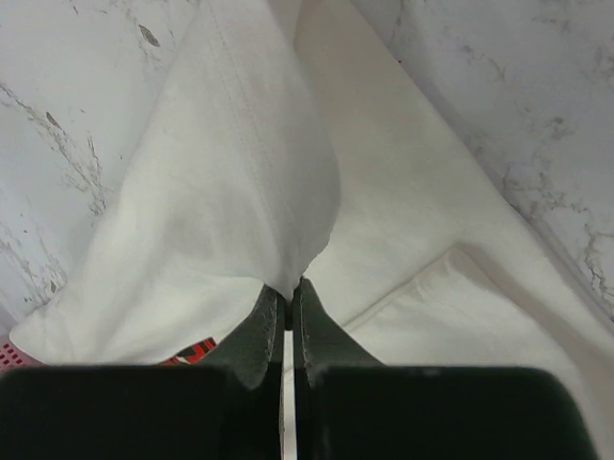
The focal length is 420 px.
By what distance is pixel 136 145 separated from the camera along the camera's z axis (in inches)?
9.08

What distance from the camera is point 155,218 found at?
238 millimetres

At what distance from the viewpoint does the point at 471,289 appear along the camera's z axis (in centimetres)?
16.3

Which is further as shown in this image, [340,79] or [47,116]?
[47,116]

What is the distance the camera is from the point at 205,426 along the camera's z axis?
0.104 feet

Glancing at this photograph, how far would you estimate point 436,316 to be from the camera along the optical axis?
179 mm

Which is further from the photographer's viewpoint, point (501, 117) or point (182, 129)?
point (182, 129)

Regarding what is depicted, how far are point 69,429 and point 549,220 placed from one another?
14.3 cm

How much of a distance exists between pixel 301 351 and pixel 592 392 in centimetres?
13.4

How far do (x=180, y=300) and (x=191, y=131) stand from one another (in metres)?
0.115

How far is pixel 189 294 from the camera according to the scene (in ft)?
0.830

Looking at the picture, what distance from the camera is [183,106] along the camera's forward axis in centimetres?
18.9

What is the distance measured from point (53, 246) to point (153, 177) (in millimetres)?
220

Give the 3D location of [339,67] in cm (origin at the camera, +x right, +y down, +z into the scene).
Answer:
(1.1, -5.7, 14.7)

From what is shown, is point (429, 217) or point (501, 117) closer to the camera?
point (501, 117)

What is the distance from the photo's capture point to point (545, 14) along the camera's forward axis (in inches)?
4.36

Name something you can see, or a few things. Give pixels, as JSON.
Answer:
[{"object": "white cloth", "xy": [224, 186]}]

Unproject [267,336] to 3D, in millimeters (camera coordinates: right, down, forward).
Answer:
(-9, 23, 91)
